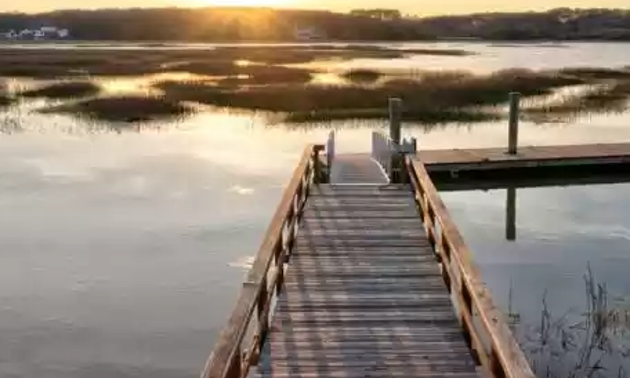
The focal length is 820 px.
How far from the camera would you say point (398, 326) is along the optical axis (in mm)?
8076

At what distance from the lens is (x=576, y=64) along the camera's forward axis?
216 feet

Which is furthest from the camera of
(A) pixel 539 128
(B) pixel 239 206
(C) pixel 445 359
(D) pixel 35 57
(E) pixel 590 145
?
(D) pixel 35 57

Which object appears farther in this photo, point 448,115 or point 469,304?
point 448,115

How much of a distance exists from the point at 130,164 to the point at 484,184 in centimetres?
966

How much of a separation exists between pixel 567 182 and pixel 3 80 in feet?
118

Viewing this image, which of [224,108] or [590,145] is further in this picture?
[224,108]

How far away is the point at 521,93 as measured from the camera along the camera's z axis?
39256 mm

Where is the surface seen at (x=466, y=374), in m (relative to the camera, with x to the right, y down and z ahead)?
(1.27, 1.55, 6.95)

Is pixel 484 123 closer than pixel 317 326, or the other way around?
pixel 317 326

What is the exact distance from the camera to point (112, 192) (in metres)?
19.3

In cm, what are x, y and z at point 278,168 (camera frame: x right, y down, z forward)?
(-98, -56, 2219)

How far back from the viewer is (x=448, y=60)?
71358 mm

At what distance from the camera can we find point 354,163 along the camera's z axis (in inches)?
627

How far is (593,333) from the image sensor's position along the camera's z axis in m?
10.4

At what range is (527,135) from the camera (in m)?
27.1

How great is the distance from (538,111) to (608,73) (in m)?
22.2

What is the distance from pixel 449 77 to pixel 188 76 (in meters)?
16.8

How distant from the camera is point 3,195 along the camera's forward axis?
19163mm

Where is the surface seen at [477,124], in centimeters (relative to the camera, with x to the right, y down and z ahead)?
(589, -233, 2936)

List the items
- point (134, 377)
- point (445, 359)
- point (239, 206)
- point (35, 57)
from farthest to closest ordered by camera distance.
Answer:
point (35, 57), point (239, 206), point (134, 377), point (445, 359)

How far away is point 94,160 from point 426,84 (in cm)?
2102

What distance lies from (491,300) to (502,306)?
504 cm
